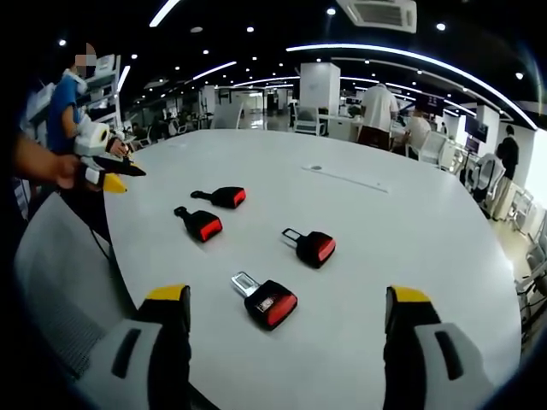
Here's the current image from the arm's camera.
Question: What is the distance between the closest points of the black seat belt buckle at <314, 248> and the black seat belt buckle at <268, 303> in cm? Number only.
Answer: 6.6

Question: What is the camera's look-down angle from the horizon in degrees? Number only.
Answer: 32

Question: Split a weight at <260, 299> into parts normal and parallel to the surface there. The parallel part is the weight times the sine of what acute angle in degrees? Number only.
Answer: 13

